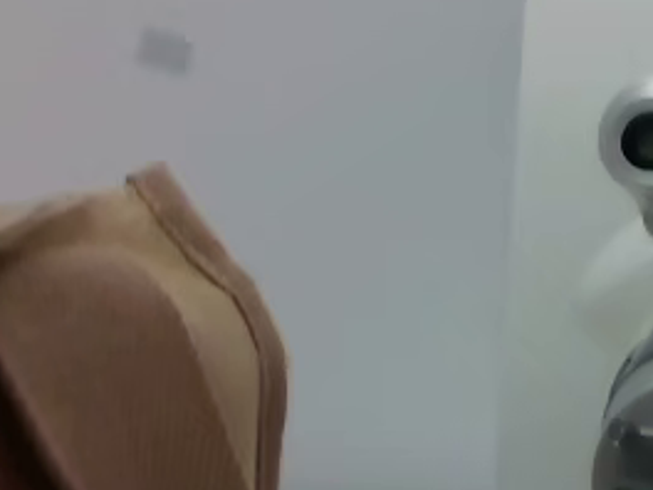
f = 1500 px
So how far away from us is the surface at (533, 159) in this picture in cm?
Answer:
195.9
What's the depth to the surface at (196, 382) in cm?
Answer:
27.1
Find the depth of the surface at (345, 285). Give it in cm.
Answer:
84.9
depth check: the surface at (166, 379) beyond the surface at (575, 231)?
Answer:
nope
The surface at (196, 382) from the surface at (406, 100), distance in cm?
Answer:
57.4
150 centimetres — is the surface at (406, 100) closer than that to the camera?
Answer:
yep
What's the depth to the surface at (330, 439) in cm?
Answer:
86.1
